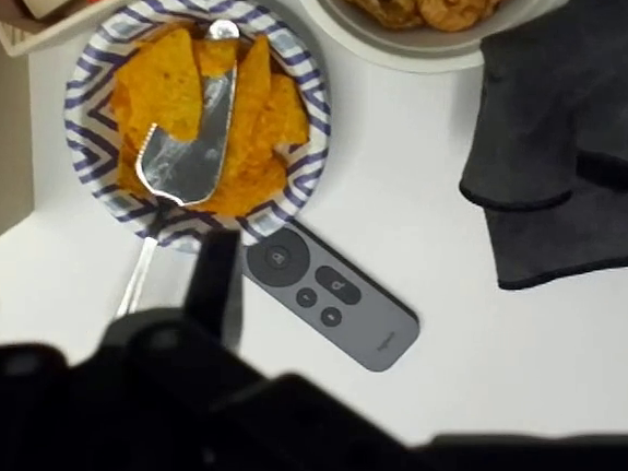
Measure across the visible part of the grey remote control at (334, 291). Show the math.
Real span ≈ 4.7 cm
Opposite edges: (309, 325), (353, 266)
Apparent span = √((353 - 309)² + (325 - 266)²) = 74 px
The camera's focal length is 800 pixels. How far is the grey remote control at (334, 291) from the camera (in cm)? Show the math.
Distance = focal length · real span / apparent span = 800 · 4.7 / 74 = 50.8 cm
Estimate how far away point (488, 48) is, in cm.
37.1
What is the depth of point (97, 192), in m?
0.463
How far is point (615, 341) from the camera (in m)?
0.485
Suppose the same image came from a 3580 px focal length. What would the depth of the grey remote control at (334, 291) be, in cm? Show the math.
Distance = focal length · real span / apparent span = 3580 · 4.7 / 74 = 227.4 cm
